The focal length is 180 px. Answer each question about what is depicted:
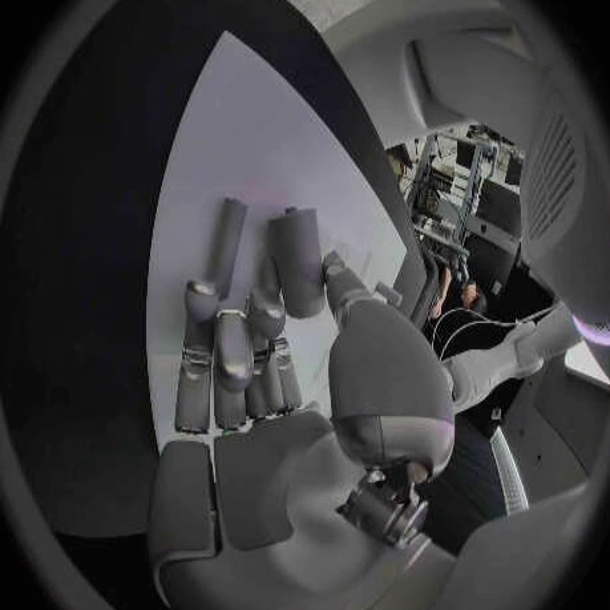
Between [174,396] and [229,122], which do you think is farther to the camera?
[174,396]

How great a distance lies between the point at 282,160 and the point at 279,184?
0.01 meters

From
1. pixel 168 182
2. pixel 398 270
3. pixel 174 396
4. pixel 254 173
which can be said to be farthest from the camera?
pixel 398 270

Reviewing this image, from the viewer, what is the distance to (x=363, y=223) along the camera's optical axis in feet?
0.62

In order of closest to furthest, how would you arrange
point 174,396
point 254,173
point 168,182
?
point 168,182, point 254,173, point 174,396

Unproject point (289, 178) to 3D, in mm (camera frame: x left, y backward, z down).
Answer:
(11, -116, -72)

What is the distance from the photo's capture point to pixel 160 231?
78 mm

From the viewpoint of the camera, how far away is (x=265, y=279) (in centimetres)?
12.9

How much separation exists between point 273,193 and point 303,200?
2.7cm

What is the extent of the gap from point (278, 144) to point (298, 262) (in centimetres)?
6.7

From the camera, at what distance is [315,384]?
27.0 cm

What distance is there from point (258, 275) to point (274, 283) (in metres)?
0.01

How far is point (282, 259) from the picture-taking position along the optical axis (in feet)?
0.40

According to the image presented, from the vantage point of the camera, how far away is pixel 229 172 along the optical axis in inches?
3.53

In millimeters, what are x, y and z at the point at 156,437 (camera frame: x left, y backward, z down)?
(143, -117, 102)

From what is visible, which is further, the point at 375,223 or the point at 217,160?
the point at 375,223

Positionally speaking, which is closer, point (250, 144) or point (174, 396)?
point (250, 144)

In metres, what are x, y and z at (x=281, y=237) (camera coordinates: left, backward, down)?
(0.016, -0.116, -0.036)

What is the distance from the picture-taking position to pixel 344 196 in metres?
0.16

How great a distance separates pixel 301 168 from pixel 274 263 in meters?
0.06

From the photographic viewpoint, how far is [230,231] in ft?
0.31

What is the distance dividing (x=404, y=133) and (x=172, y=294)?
1.214ft

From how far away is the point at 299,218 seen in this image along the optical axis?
109mm
